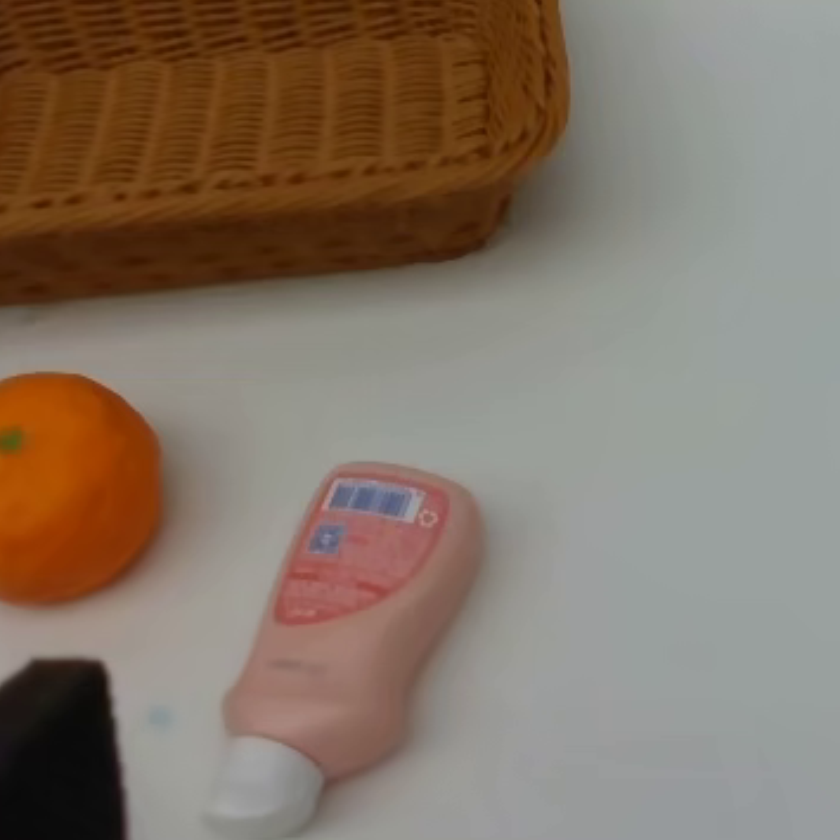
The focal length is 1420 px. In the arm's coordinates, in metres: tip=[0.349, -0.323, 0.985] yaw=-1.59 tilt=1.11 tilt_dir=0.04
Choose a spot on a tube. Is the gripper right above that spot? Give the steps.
Tube: pixel (349, 635)
Going straight down, the gripper lands: below the picture
Offset right in the picture ≈ -0.086 m
Offset up in the picture ≈ 0.137 m
Picture right, in the arm's axes = (cos(yaw), sin(yaw)) = (cos(-1.59), sin(-1.59)) = (-0.019, -1.000)
Picture up, in the arm's axes = (-sin(yaw), cos(yaw)) = (1.000, -0.019)
Move = offset right * picture right + offset up * picture up = -0.086 * (-0.019, -1.000) + 0.137 * (1.000, -0.019) = (0.139, 0.083) m
Goal = tip + move = (0.349, -0.323) + (0.139, 0.083) = (0.488, -0.240) m
Distance to move = sqrt(0.139^2 + 0.083^2) = 0.162 m
Lined up (within 0.02 m)? 0.162 >= 0.02, so no
